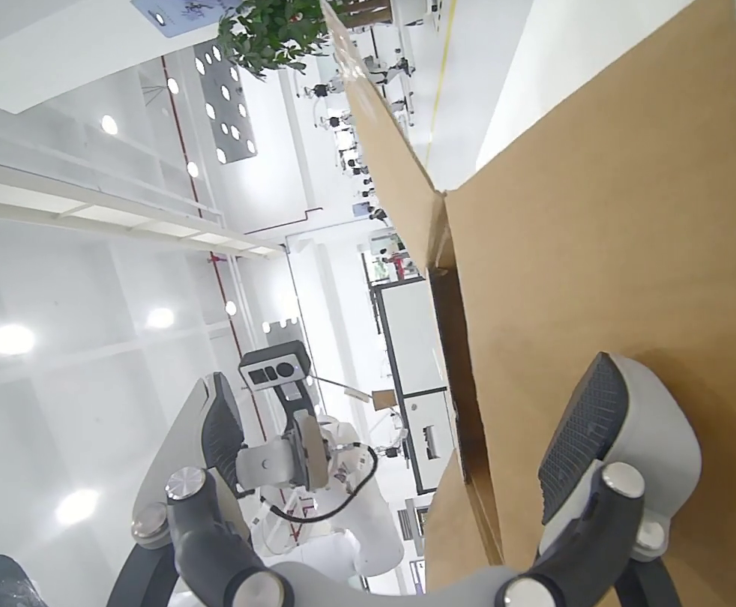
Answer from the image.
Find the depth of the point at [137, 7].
3.074m
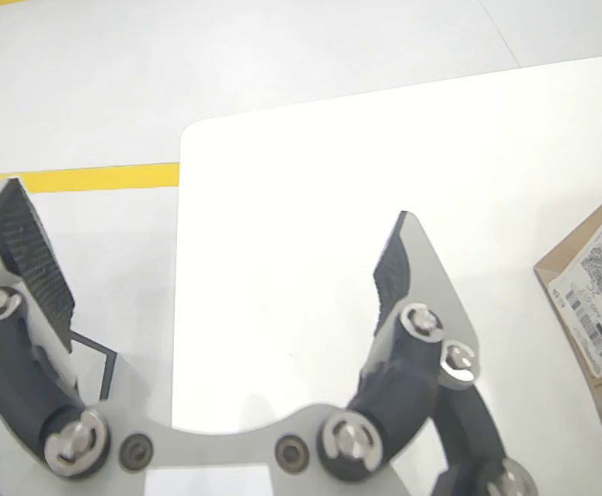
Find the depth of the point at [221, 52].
1.457m
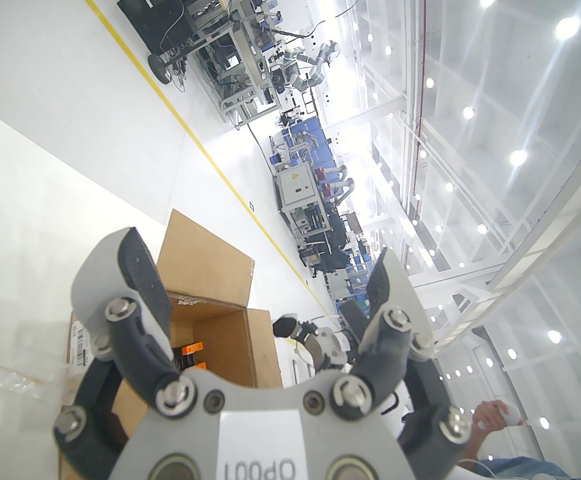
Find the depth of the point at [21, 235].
0.297m
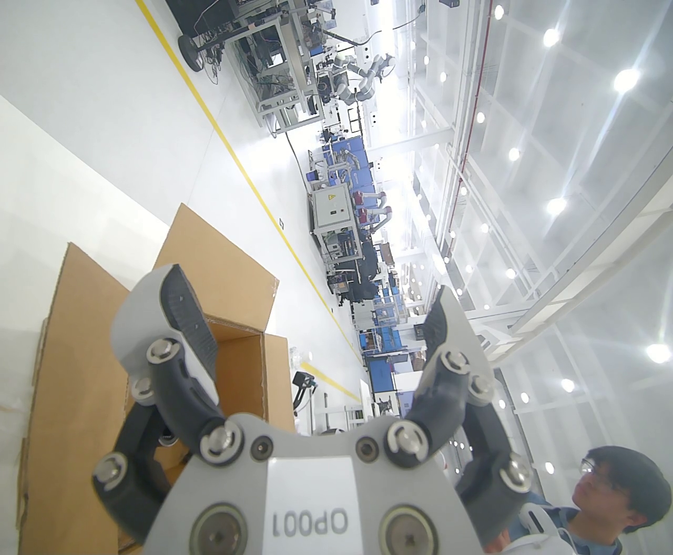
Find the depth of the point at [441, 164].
7.086m
